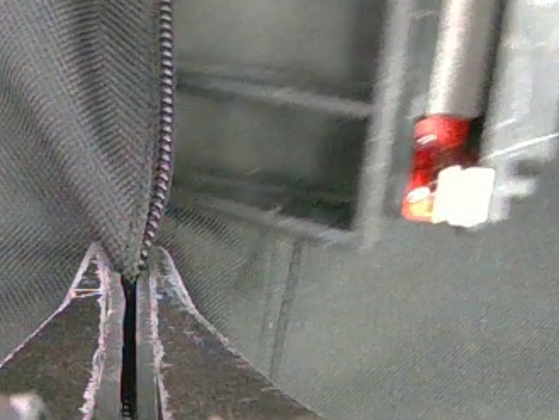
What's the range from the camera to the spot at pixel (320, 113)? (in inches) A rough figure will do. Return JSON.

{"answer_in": 5}

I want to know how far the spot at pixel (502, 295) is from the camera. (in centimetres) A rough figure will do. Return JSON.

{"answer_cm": 25}

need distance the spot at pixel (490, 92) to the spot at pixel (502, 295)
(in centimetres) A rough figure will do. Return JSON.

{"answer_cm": 14}

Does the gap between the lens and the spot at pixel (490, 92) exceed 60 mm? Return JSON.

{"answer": true}

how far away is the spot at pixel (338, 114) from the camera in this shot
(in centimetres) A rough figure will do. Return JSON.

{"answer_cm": 13}

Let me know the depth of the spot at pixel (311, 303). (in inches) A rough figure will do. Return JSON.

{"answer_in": 9}

